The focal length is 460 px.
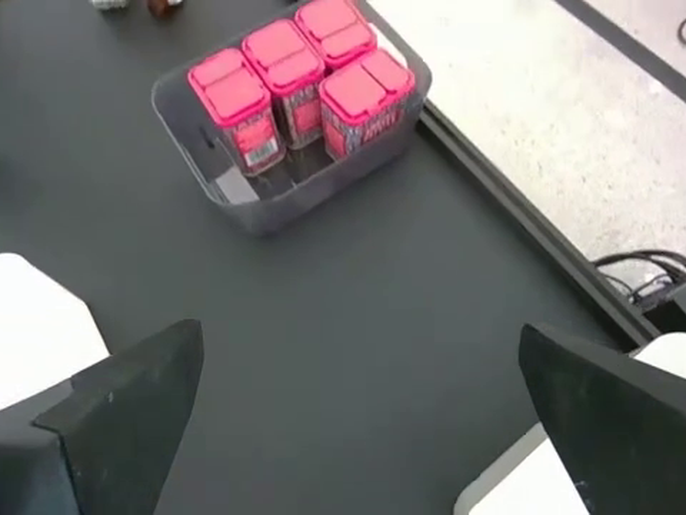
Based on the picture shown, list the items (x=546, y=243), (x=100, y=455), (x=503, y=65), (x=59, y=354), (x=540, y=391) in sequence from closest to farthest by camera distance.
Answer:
1. (x=100, y=455)
2. (x=540, y=391)
3. (x=59, y=354)
4. (x=546, y=243)
5. (x=503, y=65)

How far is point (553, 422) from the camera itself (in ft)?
0.312

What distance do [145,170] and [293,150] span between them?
0.145m

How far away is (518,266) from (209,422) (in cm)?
27.9

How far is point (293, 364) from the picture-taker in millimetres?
369

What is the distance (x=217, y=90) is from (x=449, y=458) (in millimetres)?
328

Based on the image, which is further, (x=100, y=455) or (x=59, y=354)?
(x=59, y=354)

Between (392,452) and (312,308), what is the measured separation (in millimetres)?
127

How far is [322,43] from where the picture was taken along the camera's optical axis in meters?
0.366

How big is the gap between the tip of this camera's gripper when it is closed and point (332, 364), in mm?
267

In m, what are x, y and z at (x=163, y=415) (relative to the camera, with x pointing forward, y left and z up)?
(0.083, 0.033, -0.029)

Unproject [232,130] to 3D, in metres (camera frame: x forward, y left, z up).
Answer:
(0.351, 0.085, 0.097)

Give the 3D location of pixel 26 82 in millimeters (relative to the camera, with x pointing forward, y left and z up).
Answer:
(475, 338, 187)

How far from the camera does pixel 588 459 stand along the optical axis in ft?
0.281

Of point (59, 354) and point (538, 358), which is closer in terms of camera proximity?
point (538, 358)

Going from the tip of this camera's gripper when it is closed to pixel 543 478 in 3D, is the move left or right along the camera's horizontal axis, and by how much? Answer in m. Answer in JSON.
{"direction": "right", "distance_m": 0.111}

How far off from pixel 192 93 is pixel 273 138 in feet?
0.244

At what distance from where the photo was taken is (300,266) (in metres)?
0.396

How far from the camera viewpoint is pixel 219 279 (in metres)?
0.395

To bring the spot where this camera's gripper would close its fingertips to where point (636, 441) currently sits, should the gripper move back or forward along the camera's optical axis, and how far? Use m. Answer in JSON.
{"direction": "back", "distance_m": 0.035}

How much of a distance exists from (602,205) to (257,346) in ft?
4.051

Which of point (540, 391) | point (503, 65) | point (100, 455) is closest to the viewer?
point (100, 455)

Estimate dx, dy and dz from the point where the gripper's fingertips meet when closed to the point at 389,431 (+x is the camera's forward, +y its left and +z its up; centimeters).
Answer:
(24.0, -2.9, -11.2)

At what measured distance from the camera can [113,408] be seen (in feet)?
0.218

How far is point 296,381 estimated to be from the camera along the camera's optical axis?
0.364 meters

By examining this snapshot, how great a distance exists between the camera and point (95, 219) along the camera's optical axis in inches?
16.47

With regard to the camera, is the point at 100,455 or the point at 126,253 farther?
the point at 126,253
